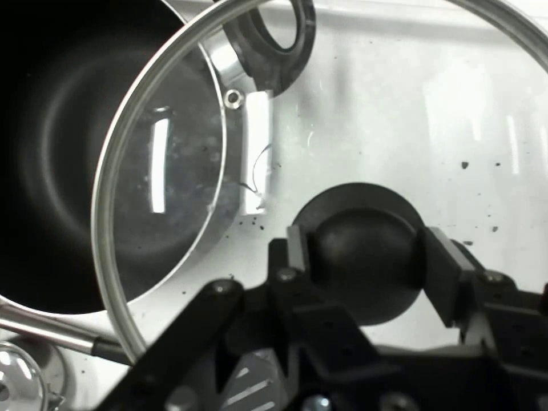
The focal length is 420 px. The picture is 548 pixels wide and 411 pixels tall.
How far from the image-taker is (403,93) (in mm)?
341

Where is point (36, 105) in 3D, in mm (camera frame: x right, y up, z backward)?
(-224, 94, -402)

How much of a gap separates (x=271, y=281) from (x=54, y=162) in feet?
1.19

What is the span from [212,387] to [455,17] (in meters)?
0.33

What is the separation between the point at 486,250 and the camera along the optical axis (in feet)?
1.11

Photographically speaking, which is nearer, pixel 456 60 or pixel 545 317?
pixel 545 317

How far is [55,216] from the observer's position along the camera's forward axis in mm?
410

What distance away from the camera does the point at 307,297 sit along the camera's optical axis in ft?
0.37

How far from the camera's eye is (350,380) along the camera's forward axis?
7.8 centimetres

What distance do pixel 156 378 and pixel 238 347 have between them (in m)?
0.03

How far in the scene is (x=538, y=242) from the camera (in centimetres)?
32.9

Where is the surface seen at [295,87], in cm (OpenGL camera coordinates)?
(1.9, 10.2, -36.2)

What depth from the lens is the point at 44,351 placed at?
0.43 m

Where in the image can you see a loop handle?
(283, 52)

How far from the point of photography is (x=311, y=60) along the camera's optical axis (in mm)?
354

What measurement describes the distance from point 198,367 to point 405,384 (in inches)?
1.69

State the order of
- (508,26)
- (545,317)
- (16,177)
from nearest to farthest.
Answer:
(545,317), (508,26), (16,177)

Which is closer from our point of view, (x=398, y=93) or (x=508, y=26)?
(x=508, y=26)
